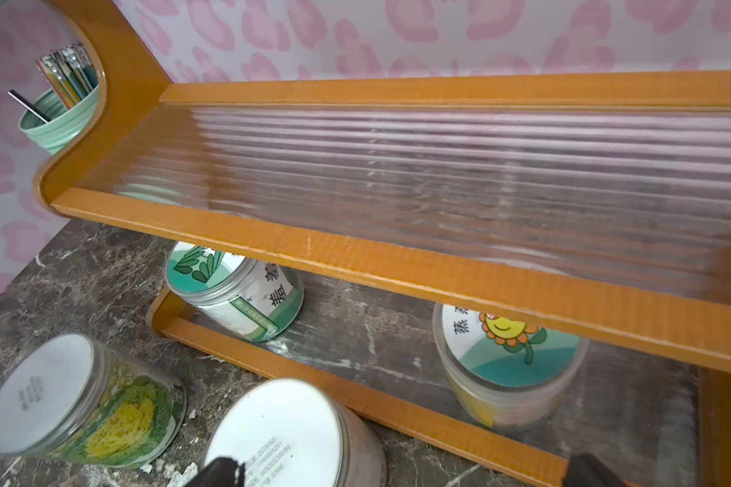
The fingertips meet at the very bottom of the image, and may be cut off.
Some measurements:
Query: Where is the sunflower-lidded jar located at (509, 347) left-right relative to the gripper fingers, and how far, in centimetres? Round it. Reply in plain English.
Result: The side-to-side move that centers the gripper on the sunflower-lidded jar located at (509, 347) is 6 cm to the right.
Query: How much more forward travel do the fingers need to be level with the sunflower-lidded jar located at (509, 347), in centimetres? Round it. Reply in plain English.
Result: The along-axis distance from the fingertips to the sunflower-lidded jar located at (509, 347) works out to 9 cm.
